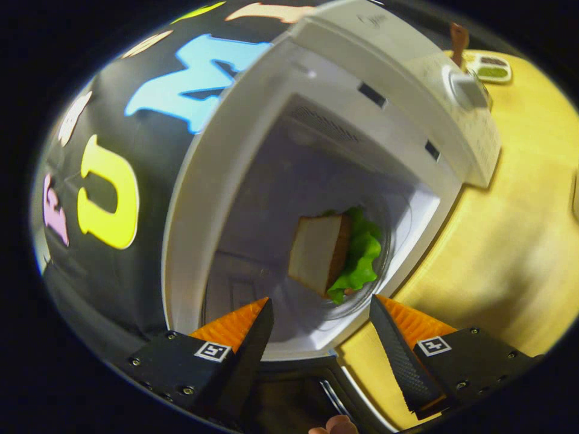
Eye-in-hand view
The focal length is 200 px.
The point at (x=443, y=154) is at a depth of 12 cm.
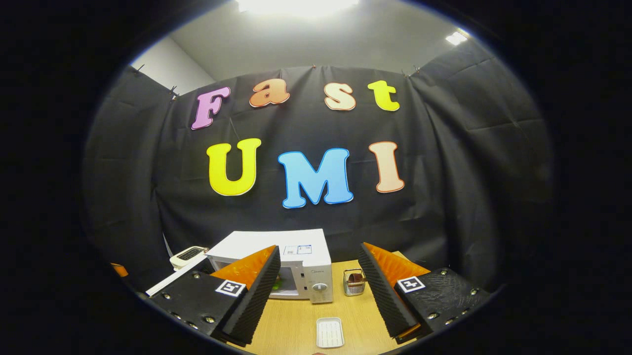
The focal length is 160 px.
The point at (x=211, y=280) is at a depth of 6 cm.
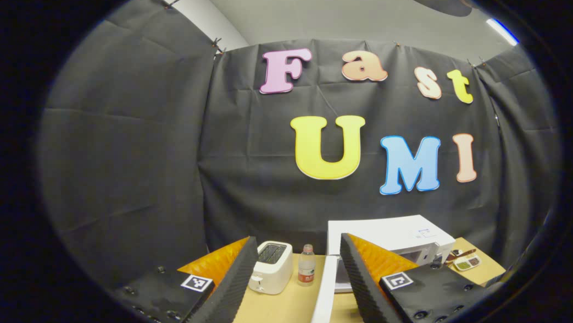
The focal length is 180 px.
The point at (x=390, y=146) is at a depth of 72 cm.
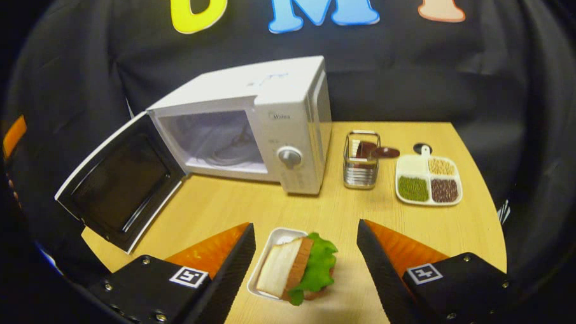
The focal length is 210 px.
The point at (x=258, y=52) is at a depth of 56 cm.
